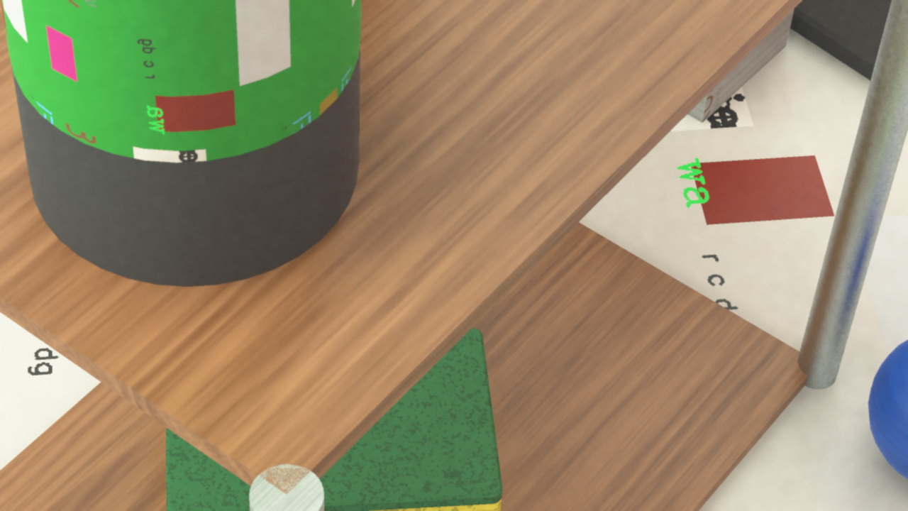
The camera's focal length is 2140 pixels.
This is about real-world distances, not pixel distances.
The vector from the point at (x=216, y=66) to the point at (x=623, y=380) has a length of 368 millimeters.
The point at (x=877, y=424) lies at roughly 727 millimeters from the camera.
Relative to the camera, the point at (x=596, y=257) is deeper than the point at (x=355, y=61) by 341 millimeters.
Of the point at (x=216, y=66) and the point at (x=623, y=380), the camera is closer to the point at (x=216, y=66).
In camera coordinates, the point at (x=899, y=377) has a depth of 720 millimeters.
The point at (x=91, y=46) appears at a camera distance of 421 millimeters.
